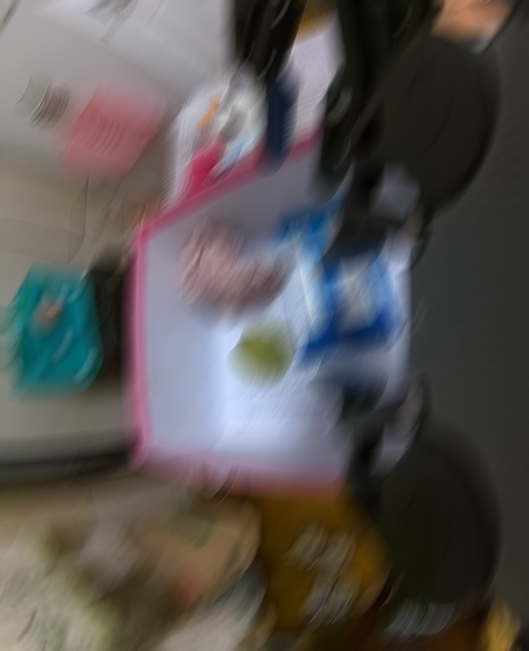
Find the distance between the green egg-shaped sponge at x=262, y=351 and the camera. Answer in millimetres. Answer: 254 millimeters
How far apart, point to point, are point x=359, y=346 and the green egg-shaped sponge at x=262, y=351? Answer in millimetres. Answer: 80 millimeters
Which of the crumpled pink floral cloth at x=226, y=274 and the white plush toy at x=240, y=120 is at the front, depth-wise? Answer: the crumpled pink floral cloth
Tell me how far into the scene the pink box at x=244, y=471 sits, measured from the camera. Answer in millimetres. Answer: 170 millimeters
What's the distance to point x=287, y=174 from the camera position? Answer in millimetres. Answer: 201 millimeters
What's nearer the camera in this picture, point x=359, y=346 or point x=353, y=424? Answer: point x=353, y=424
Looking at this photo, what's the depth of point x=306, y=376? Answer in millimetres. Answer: 260 millimeters
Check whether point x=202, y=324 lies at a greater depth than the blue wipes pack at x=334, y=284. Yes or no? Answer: yes
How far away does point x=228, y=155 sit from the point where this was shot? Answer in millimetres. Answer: 298 millimeters
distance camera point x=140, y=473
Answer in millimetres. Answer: 1060 millimeters
